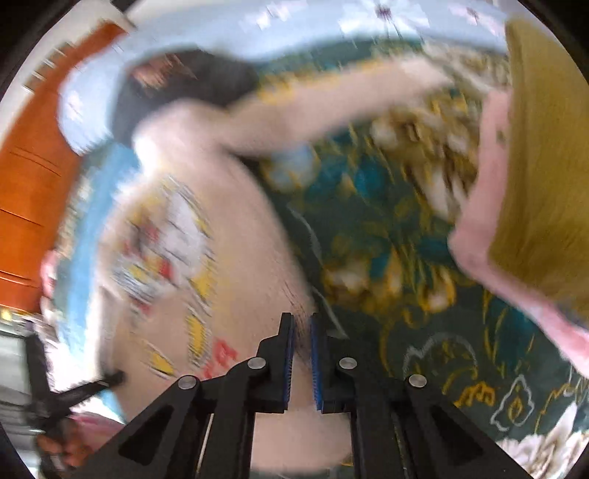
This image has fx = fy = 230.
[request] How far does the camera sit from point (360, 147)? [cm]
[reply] 17.8 centimeters
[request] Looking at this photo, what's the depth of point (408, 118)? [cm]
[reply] 16.7 centimeters
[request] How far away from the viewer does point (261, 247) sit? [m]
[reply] 0.168 meters
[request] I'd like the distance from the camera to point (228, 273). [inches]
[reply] 6.9 inches
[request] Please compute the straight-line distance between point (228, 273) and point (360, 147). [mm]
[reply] 157 millimeters
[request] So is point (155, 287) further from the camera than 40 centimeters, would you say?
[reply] no
